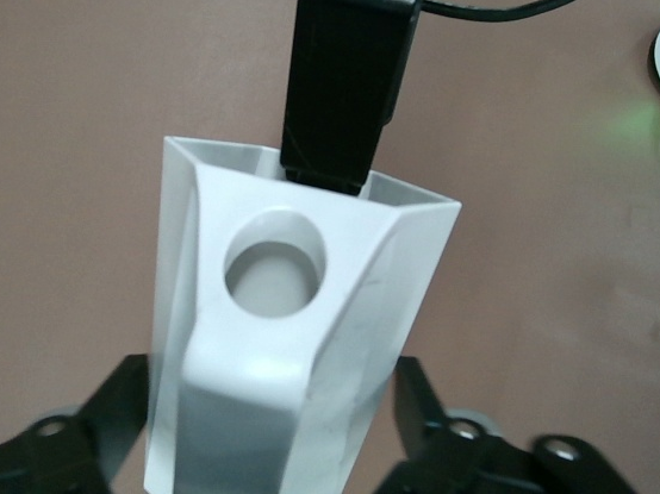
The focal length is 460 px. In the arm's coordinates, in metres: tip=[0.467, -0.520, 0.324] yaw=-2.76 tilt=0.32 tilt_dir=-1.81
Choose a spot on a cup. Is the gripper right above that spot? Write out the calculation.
Cup: pixel (286, 339)
Going straight down, the gripper lands at: (271, 387)
Gap right in the picture ≈ -0.006 m (as if seen from straight overhead; perspective puts the point's pixel right of the landing spot)
Gap up in the picture ≈ 0.024 m
Picture right, in the arm's axes = (cos(yaw), sin(yaw)) = (cos(-2.76), sin(-2.76)) = (-0.928, -0.372)
Picture up, in the arm's axes = (-sin(yaw), cos(yaw)) = (0.372, -0.928)
Move = gap right * picture right + gap up * picture up = -0.006 * (-0.928, -0.372) + 0.024 * (0.372, -0.928) = (0.014, -0.020) m
Target = tip + move = (0.467, -0.520) + (0.014, -0.020) = (0.481, -0.540) m
Distance to move = sqrt(0.014^2 + (-0.020)^2) = 0.024 m
Lined up (within 0.02 m)? 0.024 >= 0.02, so no
